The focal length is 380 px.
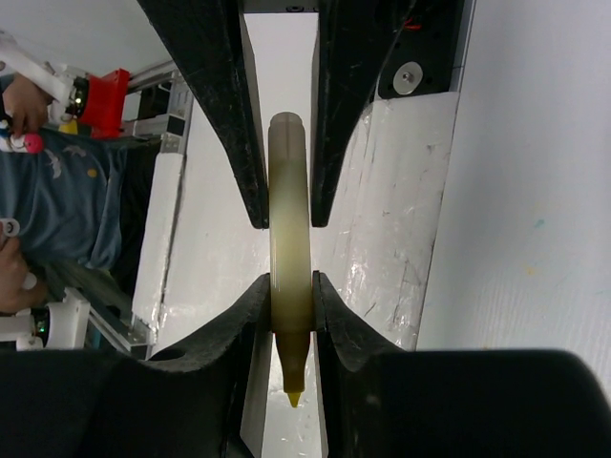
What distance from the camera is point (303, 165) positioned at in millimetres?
140

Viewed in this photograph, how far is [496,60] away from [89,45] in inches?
64.41

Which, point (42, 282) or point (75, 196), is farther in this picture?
point (75, 196)

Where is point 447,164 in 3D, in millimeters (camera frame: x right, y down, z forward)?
(117, -56, 314)

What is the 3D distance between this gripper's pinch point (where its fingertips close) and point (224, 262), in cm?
41.8

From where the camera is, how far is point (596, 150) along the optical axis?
24.1cm

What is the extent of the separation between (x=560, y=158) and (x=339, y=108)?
0.22m

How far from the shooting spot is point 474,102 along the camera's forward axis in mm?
303

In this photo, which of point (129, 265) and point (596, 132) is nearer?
point (596, 132)

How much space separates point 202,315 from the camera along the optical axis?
0.58 m

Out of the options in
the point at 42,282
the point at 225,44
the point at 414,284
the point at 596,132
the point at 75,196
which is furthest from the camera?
the point at 75,196

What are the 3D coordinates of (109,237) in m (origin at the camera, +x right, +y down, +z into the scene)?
(-0.534, 0.014, 1.011)

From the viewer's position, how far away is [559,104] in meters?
0.26

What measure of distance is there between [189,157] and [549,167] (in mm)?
564

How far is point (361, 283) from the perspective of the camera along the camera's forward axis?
0.36 m

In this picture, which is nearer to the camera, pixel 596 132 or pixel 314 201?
pixel 314 201

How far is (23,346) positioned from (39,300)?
0.349ft

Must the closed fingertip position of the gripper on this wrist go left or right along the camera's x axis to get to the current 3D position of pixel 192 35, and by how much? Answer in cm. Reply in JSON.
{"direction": "left", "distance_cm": 2.1}

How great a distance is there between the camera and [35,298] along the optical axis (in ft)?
2.85

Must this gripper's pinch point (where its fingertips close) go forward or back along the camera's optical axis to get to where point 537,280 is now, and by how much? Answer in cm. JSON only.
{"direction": "forward", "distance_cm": 10.8}

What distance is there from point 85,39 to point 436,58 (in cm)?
157.1

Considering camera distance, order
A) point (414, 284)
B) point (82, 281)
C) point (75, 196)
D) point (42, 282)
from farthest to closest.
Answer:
point (82, 281) → point (75, 196) → point (42, 282) → point (414, 284)

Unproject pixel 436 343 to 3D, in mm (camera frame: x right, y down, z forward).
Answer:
(105, 91, 305)

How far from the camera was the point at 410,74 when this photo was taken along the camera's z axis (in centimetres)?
34.2

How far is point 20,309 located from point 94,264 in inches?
8.41

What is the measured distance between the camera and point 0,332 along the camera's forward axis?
2.690 ft

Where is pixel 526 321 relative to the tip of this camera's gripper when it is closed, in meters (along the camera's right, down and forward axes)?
(0.157, 0.043, 0.111)
